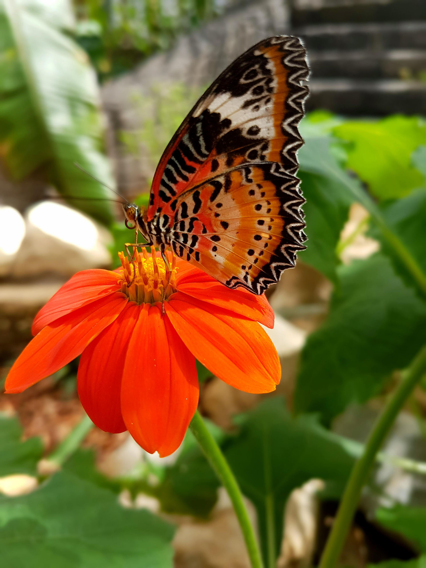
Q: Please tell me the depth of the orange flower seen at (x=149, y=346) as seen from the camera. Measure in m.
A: 0.159 meters.
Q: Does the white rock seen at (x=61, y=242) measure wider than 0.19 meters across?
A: No.
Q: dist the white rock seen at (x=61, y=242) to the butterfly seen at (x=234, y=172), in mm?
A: 475 millimeters.
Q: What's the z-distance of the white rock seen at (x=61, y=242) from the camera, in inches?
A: 25.1 inches.
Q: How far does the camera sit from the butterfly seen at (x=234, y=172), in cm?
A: 18.7 centimeters.
